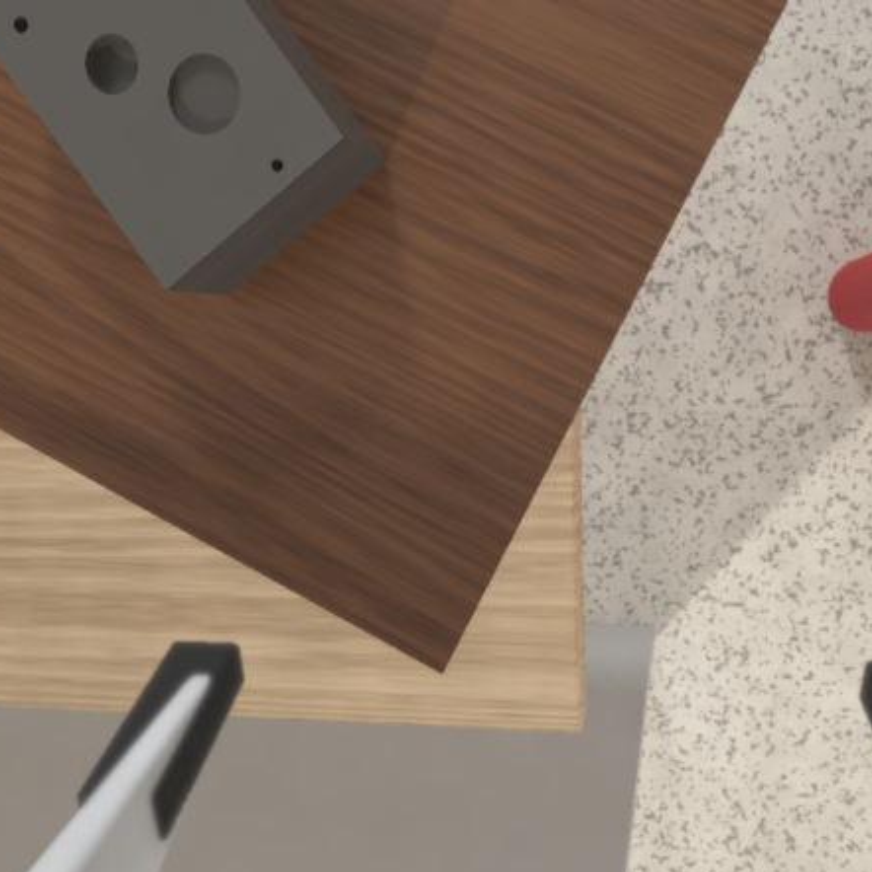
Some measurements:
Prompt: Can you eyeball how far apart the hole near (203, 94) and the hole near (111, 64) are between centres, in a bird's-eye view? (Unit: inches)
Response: roughly 1.8 in

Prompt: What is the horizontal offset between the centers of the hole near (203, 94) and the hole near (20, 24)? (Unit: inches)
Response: roughly 3.6 in

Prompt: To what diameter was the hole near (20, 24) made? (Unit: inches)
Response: roughly 0.3 in

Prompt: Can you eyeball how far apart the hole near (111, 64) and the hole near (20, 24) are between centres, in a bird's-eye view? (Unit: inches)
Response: roughly 1.9 in

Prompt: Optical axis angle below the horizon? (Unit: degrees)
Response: roughly 74 degrees

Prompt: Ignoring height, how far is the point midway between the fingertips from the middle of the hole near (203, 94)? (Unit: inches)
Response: roughly 9.6 in

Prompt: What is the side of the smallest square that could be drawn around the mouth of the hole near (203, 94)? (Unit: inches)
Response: roughly 1.3 in

